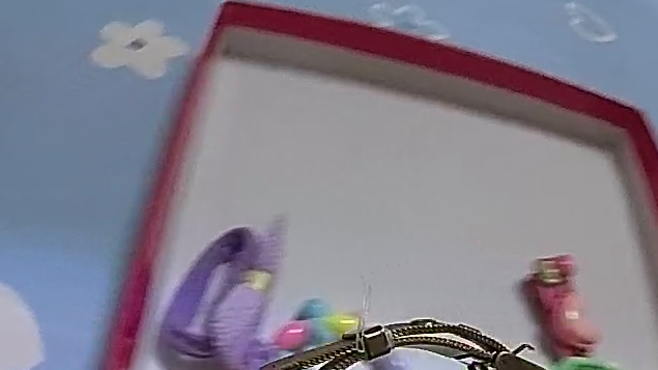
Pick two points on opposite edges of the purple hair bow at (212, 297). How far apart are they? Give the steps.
Actual size ≈ 2.9 cm
Edges: (171, 296), (267, 300)
Apparent size = √((267 - 171)² + (300 - 296)²) = 96 px
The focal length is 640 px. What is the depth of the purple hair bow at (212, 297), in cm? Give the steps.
Distance from the camera = focal length · actual size / apparent size = 640 · 2.9 / 96 = 19.3 cm
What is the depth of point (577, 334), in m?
0.21
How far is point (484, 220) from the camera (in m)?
0.24
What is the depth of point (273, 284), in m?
0.21
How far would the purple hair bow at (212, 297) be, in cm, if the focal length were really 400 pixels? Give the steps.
Distance from the camera = focal length · actual size / apparent size = 400 · 2.9 / 96 = 12.1 cm
